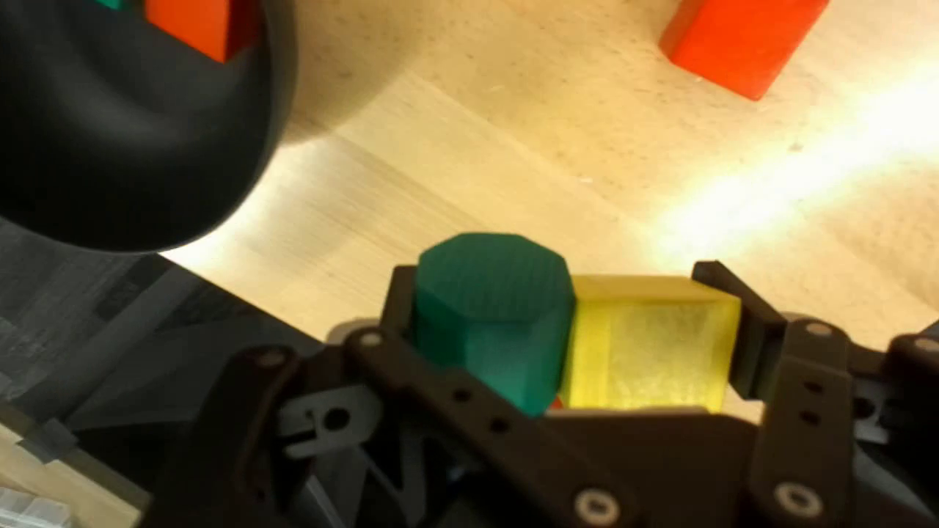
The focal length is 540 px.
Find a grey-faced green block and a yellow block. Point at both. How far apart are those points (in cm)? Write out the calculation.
Grey-faced green block: at (494, 290), depth ≈ 13.4 cm
Yellow block: at (653, 327), depth ≈ 13.4 cm
Offset across the image ≈ 4.1 cm
Depth offset = 13.4 - 13.4 = 0.0 cm
Straight-line distance = √(offset across the image² + depth offset²) = √(4.1² + 0.0²) = 4.1 cm
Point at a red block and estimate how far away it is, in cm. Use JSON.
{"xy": [731, 39], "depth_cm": 19.6}
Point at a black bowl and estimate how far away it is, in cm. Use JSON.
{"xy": [144, 125], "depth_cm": 26.0}
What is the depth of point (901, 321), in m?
0.269
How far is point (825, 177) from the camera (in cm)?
23.8
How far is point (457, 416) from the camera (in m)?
0.085
